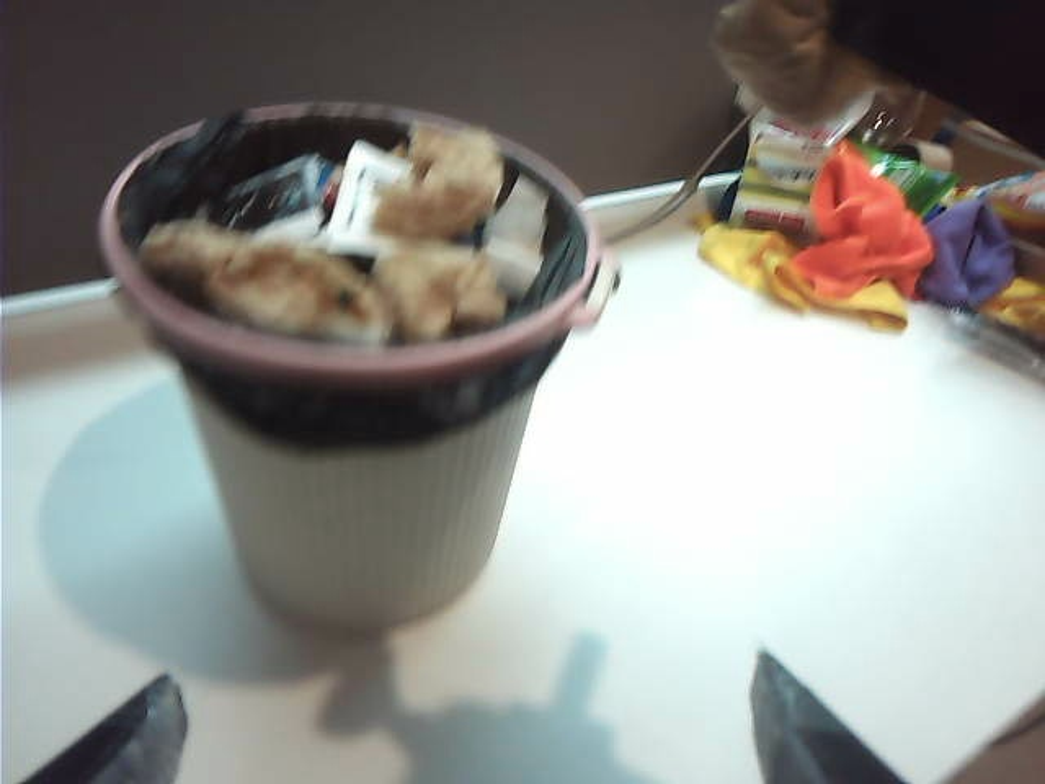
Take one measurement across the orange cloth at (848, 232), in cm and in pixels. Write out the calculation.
True span ≈ 17.4 cm
Opposite edges: (811, 198), (913, 292)
Span in pixels = √((913 - 811)² + (292 - 198)²) = 139 px
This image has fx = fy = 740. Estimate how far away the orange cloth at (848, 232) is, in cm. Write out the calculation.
Depth = focal length × true span / span in pixels = 740 × 17.4 / 139 = 92.6 cm
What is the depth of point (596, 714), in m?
0.481
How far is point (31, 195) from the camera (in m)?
0.619
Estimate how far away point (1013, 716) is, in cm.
51.6
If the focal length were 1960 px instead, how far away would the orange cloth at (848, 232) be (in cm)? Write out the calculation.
Depth = focal length × true span / span in pixels = 1960 × 17.4 / 139 = 245.4 cm
